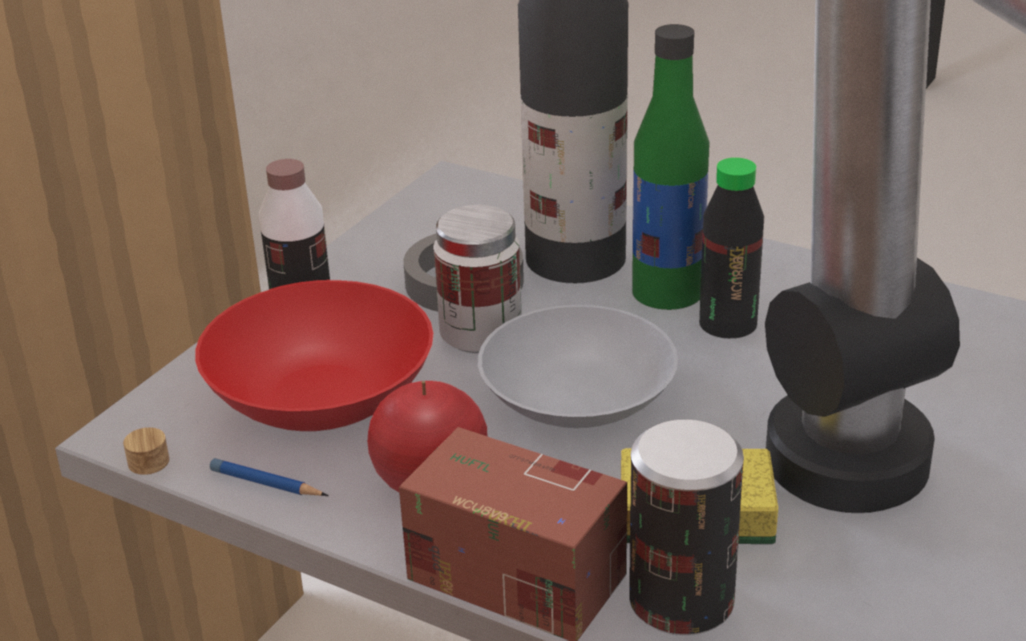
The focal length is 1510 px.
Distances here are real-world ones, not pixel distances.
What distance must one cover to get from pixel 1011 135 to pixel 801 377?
227.4 cm

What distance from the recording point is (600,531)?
91.7cm

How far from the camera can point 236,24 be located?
3.73m

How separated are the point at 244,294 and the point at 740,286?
28.46 inches

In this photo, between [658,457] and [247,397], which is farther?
[247,397]

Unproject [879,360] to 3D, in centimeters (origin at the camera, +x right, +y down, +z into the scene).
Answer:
(23.4, 2.6, 96.6)

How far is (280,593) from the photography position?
194.7 centimetres

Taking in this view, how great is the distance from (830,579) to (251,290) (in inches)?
36.75

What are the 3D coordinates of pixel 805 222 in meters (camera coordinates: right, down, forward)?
(0.541, -0.182, 2.804)

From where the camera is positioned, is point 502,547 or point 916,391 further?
point 916,391

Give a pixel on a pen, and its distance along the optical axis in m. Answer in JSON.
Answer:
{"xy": [263, 477], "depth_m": 1.063}

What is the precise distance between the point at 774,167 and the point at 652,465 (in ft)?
7.20

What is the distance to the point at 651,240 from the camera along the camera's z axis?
1218 mm

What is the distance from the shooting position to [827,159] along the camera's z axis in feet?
3.06

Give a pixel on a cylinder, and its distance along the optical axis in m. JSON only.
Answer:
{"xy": [146, 450], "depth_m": 1.073}

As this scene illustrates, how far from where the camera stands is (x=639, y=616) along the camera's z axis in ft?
3.08

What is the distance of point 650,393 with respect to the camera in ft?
3.68

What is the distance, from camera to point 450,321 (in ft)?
3.90

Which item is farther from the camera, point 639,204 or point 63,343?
point 63,343
